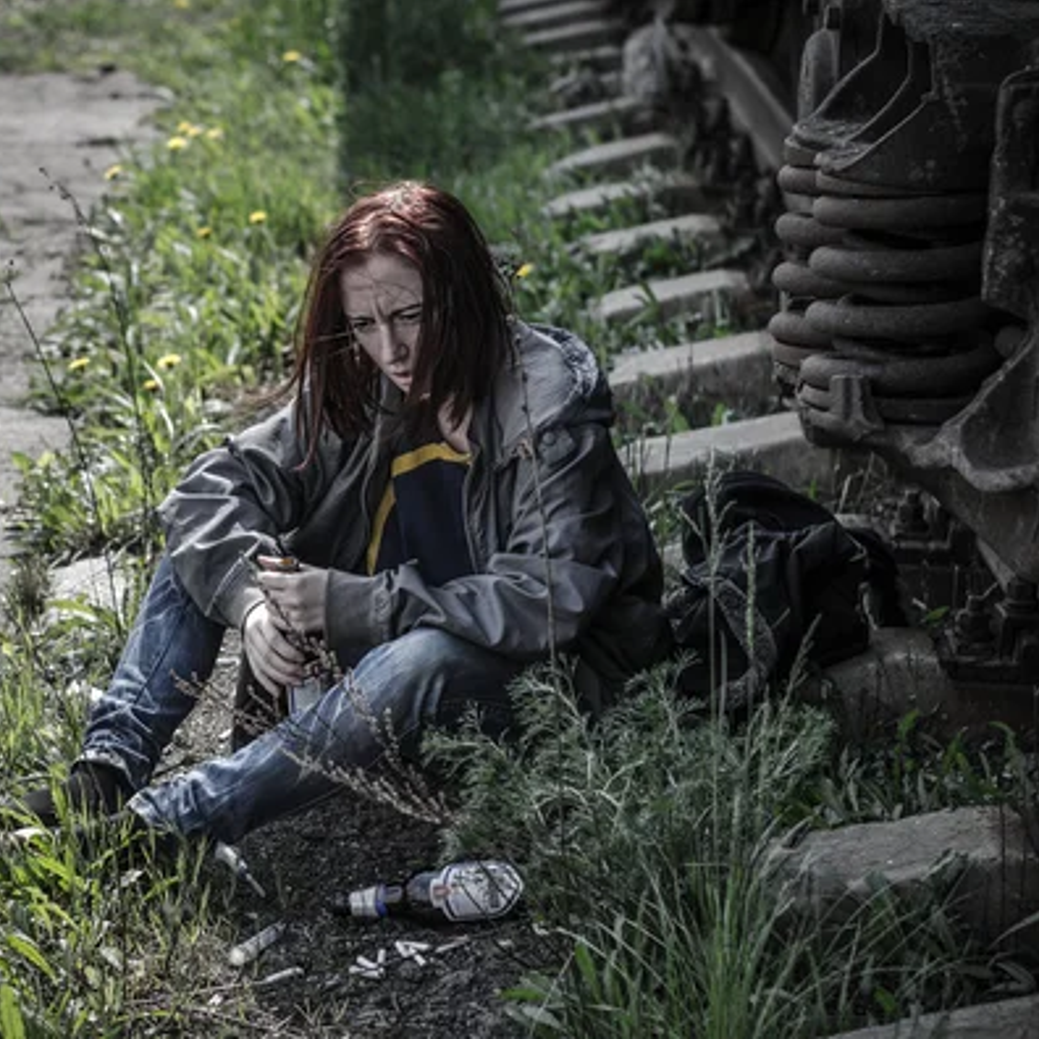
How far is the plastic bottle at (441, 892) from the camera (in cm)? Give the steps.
Opposite edges: (336, 902), (525, 888)
Physical span ≈ 30.3 cm
Span in pixels = √((525 − 336)² + (902 − 888)²) = 190 px
Focal length ≈ 2160 px
Depth = focal length × physical span ÷ span in pixels = 2160 × 30.3 ÷ 190 = 344.5 cm
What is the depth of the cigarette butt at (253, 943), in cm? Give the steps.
Opposite edges: (227, 964), (286, 928)
Physical span ≈ 11.0 cm
Span in pixels = √((286 − 227)² + (964 − 928)²) = 69 px
Depth = focal length × physical span ÷ span in pixels = 2160 × 11.0 ÷ 69 = 344.3 cm
